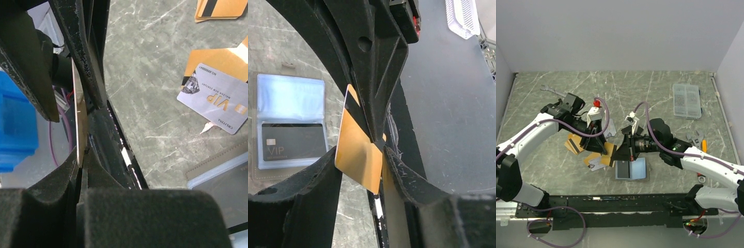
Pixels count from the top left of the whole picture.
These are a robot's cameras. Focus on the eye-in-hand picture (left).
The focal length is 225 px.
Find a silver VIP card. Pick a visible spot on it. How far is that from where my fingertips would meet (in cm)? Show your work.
Where the fingertips would meet: at (84, 151), depth ≈ 14.9 cm
Silver VIP card: at (221, 98), depth ≈ 25.9 cm
Ahead = object depth − fingertip depth = 25.9 − 14.9 = 11.0 cm
Right of the fingertips ≈ 15.5 cm
Down from the fingertips ≈ -4.7 cm
Straight-line distance = √(ahead² + right² + down²) = √(11.0² + 15.5² + (-4.7)²) = 19.6 cm
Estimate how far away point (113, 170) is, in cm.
36.9
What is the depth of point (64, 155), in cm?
47.4
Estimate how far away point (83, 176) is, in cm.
9.2
